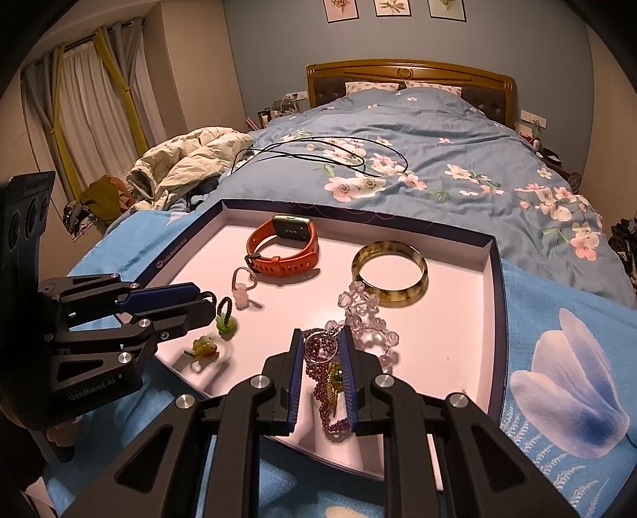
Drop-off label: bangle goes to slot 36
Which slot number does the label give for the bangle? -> Slot 36
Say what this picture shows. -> Black grippers are positioned over a tray of jewelry and small accessories in front of a bed with flowered bedding.
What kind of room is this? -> It is a bedroom.
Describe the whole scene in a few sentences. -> A shallow tray with a dark rim and a pale lining holds a smartwatch with an orange-red band, a brownish-gold bangle, beaded jewelry and a few small trinkets. Black gripper jaws reach in from the bottom and left of the view. Behind the tray is a bed with a floral bedspread and a wooden headboard, with curtains to the left and framed pictures on the wall.
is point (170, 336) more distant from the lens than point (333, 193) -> No.
